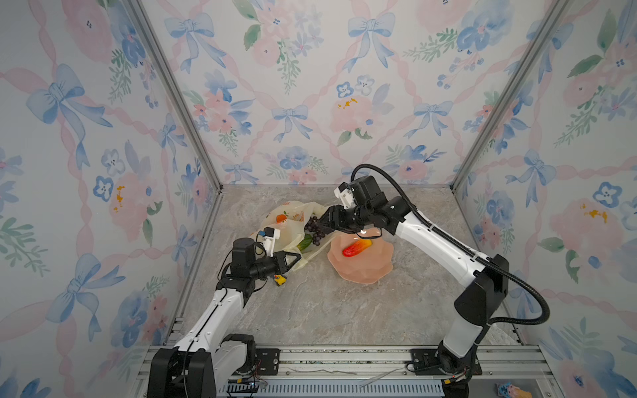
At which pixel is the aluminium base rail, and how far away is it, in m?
(276, 371), 0.738 m
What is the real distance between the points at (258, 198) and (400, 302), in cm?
77.2
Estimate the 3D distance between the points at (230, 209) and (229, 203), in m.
0.049
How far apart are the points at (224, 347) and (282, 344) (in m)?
0.236
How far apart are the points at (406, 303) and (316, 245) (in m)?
0.399
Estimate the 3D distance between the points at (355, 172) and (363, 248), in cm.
39.1
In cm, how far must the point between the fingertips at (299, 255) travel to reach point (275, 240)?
10.4
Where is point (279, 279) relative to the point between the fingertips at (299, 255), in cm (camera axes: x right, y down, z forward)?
-8.1, 10.1, 9.2
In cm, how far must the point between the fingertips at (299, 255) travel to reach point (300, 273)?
16.1
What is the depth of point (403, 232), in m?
0.556
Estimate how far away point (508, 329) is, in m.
0.829
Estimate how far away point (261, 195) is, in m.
1.208
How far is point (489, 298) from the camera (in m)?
0.440
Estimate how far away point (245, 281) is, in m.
0.637
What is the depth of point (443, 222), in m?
1.115
